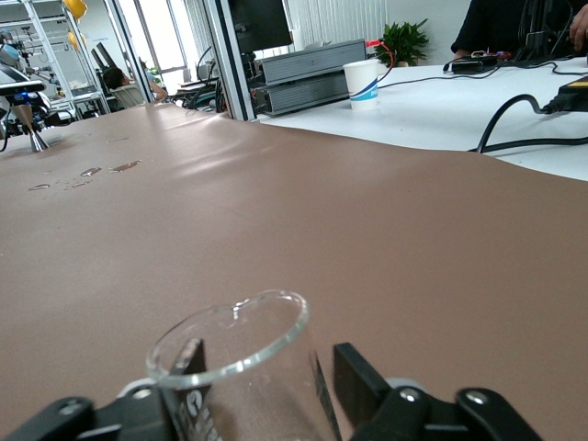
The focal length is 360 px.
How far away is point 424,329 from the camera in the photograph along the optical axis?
0.169 metres

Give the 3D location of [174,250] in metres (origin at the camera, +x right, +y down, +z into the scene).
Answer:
(-0.099, 0.023, 0.288)

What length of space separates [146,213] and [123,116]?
1199mm

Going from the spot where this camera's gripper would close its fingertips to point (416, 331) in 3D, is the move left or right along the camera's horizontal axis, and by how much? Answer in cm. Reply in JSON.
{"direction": "right", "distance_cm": 6.8}

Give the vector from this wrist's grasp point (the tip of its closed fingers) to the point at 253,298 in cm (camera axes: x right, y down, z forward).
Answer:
(-1.4, -1.5, 4.5)

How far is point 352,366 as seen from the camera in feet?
0.423

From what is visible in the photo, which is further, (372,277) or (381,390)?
(372,277)

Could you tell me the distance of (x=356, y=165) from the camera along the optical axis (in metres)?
0.385

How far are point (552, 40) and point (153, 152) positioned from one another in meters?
0.917

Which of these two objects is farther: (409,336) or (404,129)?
(404,129)

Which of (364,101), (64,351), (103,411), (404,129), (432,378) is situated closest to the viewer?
(103,411)

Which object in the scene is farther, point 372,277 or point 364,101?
point 364,101

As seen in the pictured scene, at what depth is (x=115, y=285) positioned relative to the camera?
256 mm

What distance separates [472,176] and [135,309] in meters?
0.283

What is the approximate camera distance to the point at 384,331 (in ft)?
0.564

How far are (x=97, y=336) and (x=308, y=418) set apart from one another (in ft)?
0.490

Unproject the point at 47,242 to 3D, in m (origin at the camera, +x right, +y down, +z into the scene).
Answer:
(-0.250, 0.020, 0.354)

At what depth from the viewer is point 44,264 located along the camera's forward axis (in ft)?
1.014

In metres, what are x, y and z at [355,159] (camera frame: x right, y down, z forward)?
(0.067, -0.071, 0.405)

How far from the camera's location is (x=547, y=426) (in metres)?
0.121

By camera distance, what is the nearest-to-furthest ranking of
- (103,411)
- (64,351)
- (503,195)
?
1. (103,411)
2. (64,351)
3. (503,195)

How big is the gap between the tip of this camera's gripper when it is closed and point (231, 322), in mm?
27

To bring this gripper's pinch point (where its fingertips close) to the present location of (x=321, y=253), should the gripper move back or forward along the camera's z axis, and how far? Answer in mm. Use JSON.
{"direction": "forward", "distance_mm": 81}

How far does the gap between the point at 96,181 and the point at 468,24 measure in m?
1.121

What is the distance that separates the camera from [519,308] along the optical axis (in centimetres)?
16.9

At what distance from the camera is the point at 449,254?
21.7 cm

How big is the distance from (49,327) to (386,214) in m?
0.245
